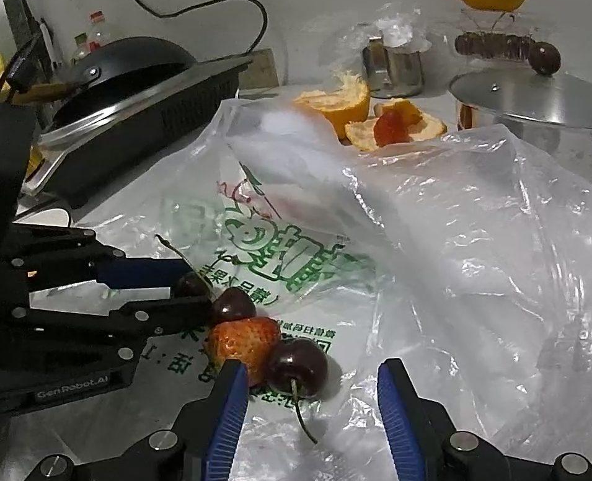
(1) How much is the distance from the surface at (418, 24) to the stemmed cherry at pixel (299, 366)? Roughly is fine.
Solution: 18 inches
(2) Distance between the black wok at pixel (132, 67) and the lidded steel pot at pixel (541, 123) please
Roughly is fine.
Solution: 23 inches
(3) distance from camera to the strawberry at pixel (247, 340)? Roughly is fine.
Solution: 7 inches
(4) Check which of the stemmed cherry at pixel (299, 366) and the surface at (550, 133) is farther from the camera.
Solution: the surface at (550, 133)
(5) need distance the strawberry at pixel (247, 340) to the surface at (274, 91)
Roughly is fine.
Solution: 23 inches
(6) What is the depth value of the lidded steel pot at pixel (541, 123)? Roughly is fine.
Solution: 9 inches
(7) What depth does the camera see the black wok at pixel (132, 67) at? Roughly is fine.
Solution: 21 inches
